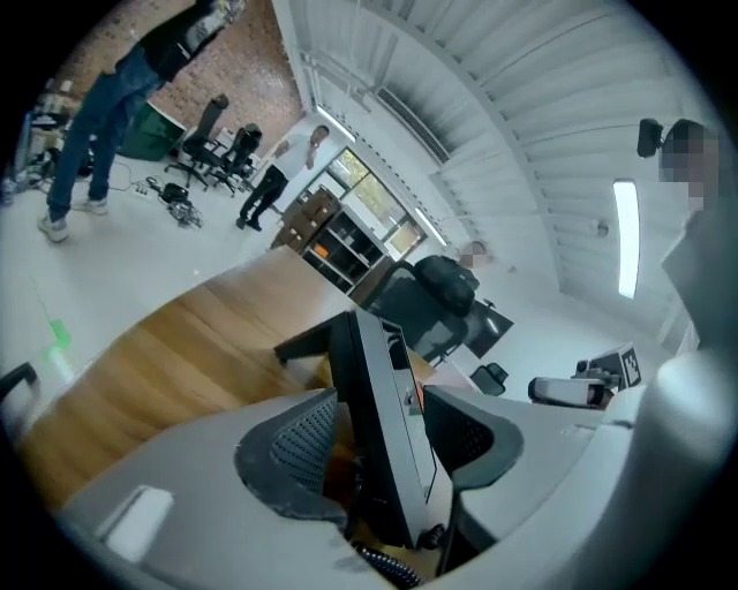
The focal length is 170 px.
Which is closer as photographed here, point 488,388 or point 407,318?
point 407,318

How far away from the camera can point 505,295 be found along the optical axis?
2.386 meters

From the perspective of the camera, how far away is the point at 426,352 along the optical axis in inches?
29.98

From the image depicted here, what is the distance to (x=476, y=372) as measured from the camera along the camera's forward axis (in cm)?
179.6

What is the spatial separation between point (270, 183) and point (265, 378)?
2.249 metres

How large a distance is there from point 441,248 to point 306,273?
464.2 cm

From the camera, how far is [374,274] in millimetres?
2034

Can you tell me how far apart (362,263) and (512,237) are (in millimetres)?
2338

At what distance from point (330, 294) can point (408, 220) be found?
4293 millimetres

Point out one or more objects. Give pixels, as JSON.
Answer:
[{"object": "handset", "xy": [373, 391]}]

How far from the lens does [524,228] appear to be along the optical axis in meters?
1.842

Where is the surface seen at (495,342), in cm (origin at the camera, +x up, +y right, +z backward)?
(-59.9, 157.3, -190.0)

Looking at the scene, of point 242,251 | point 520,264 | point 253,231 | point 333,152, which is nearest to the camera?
point 242,251

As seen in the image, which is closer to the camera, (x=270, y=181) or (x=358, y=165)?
(x=270, y=181)

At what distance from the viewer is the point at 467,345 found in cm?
211.9

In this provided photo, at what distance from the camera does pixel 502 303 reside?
2329 millimetres

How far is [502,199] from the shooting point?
1825mm

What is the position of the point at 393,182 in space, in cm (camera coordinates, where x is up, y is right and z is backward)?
(258.9, 51.3, -354.9)
